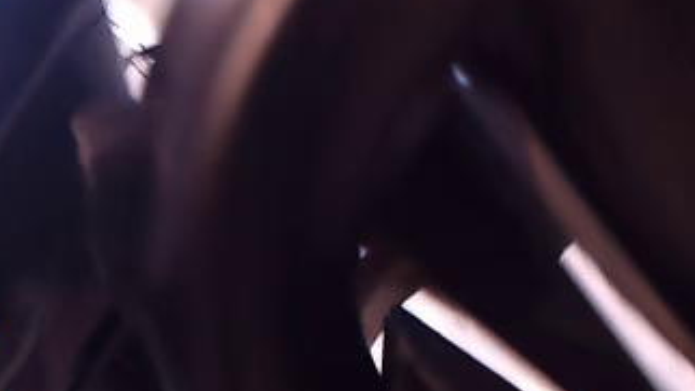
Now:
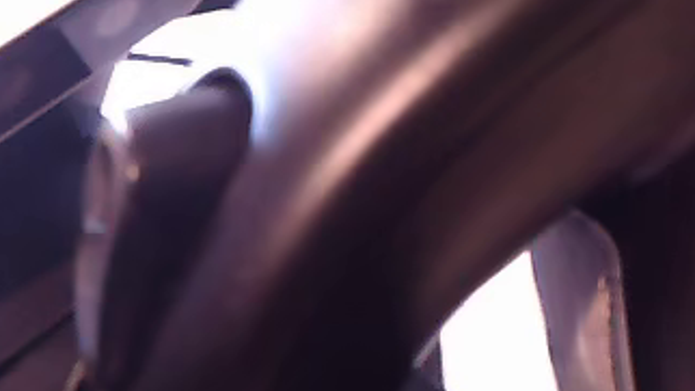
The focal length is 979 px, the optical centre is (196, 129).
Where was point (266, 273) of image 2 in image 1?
[213, 178]
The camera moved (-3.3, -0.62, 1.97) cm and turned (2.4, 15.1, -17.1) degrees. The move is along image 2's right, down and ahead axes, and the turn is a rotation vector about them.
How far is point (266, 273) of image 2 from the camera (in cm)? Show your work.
In image 1: (213, 178)
Lens distortion: small
With the camera's turn undone = (213, 178) rotated by (-2.4, -15.1, 17.1) degrees = (-69, 185)
Shift in x = -69 - 266 = -335 px
Pixels from centre = -69 - 196 = -265 px
Depth = (focal length * move right - pixels from centre * move ahead) / shift = (979 * (-3.3) - (-265) * 1.97) / (-335) = (-3230.7 - (-522.05)) / (-335) = -2708.65 / (-335) = 8.1 cm
